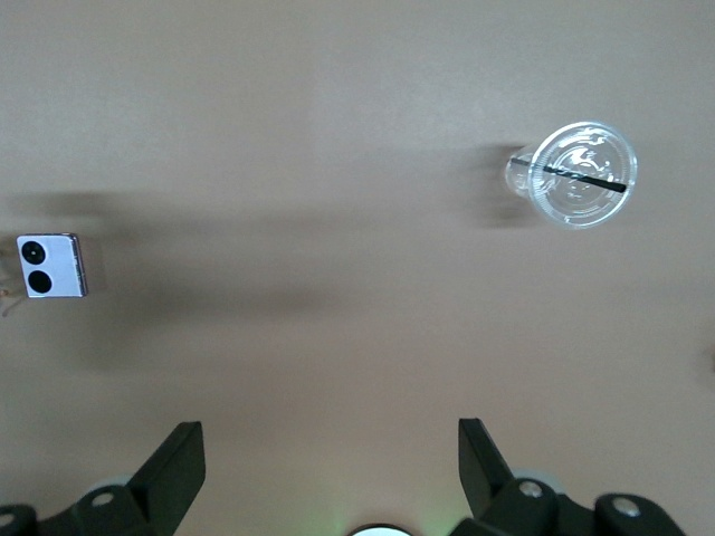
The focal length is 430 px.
In gripper-forward terms, how far away is the black straw at (617, 187) from the tips?
approximately 8.0 in

how far to strafe and how far to raise or lower to aim at the black straw at (617, 187)
right 8.9 in / up 4.1 in

